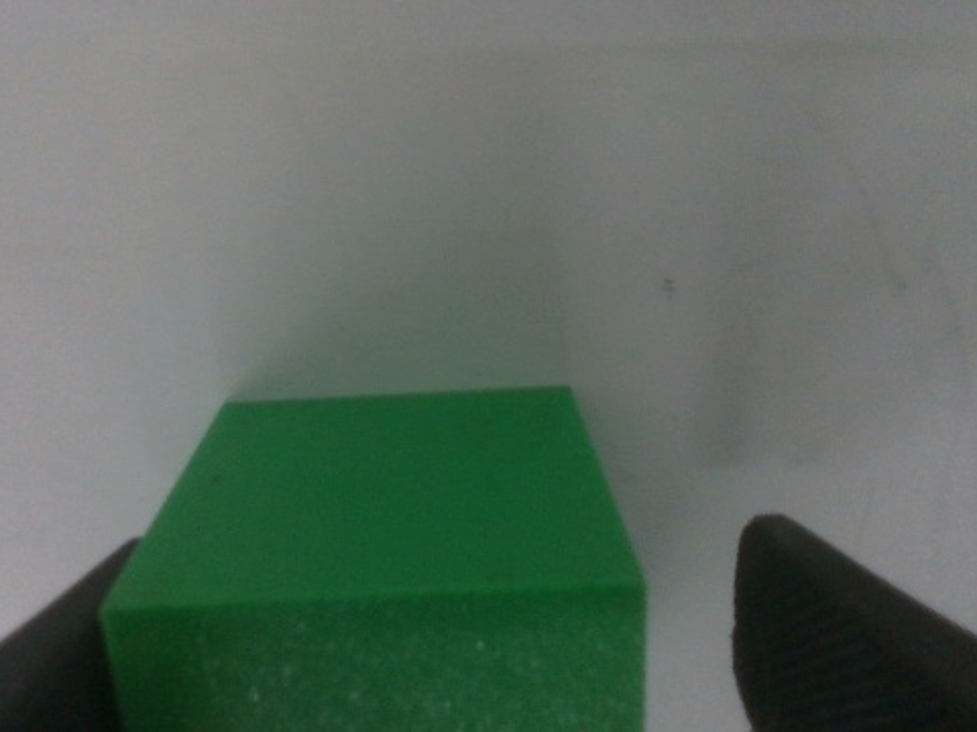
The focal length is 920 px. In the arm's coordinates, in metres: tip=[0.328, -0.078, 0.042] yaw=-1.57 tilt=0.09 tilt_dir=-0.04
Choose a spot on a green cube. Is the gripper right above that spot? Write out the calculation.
Green cube: at (393, 550)
Going straight down, the gripper lands at: (468, 529)
Error right in the image ≈ -0.009 m
Error up in the image ≈ 0.018 m (measured in the arm's xy plane; from this camera angle, the point appears below the landing spot)
Image right, in the arm's axes = (cos(yaw), sin(yaw)) = (cos(-1.57), sin(-1.57)) = (0.001, -1.000)
Image up, in the arm's axes = (-sin(yaw), cos(yaw)) = (1.000, 0.001)
Move = error right × image right + error up × image up = -0.009 × (0.001, -1.000) + 0.018 × (1.000, 0.001) = (0.018, 0.009) m
Goal = tip + move = (0.328, -0.078) + (0.018, 0.009) = (0.346, -0.069) m
Length of the move = √(0.018² + 0.009²) = 0.02012 m
Lined up (within 0.02 m)? 0.02012 ≥ 0.02, so no
